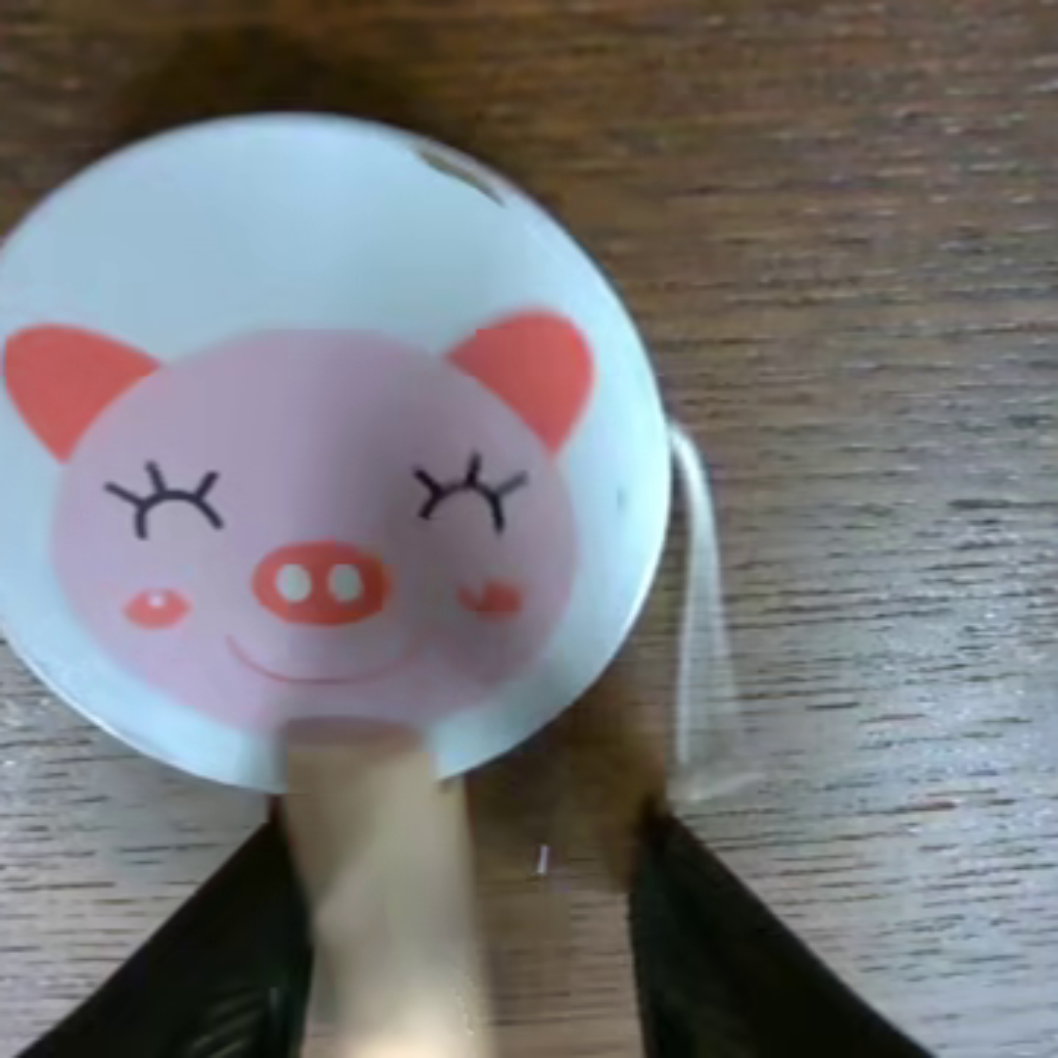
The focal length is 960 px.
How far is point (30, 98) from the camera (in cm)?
7.0
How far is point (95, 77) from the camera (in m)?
0.069
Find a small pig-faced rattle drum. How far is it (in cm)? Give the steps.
Position in the image: (310, 483)
Edge pixels: (272, 117), (328, 714)
Apparent span = √((328 - 272)² + (714 - 117)²) = 600 px
True span ≈ 4.4 cm
Depth = focal length · true span / apparent span = 960 · 4.4 / 600 = 7.0 cm
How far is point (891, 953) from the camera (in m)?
0.115
